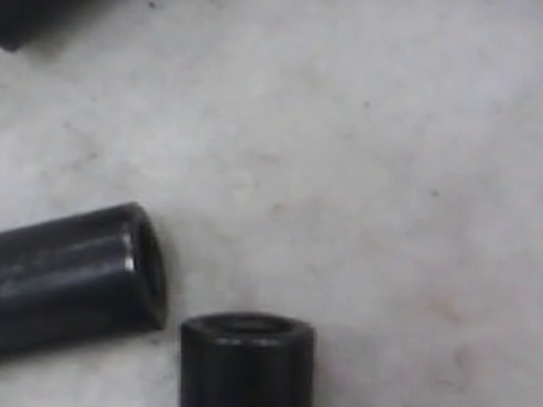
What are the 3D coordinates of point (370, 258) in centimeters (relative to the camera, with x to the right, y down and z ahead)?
(1.4, 0.8, 12.5)

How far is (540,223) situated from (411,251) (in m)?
0.02

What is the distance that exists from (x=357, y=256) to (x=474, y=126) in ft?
0.08

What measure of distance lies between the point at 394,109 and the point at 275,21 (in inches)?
0.79

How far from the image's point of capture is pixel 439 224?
0.12 meters

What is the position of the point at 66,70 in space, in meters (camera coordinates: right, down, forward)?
(-0.029, -0.019, 0.128)

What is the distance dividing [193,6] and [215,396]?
53mm

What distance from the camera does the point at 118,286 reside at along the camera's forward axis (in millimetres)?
113

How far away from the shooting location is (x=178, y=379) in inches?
4.99

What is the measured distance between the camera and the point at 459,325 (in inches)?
4.88

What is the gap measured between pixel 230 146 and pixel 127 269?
0.079ft

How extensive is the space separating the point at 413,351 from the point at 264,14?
5.0 centimetres

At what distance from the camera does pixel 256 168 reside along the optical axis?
0.413 ft

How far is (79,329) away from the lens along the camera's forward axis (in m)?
0.12

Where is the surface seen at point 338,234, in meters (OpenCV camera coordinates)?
(0.009, 0.004, 0.125)

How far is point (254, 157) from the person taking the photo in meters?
0.13

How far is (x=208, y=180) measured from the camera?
0.13m

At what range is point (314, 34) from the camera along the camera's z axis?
12.5 cm
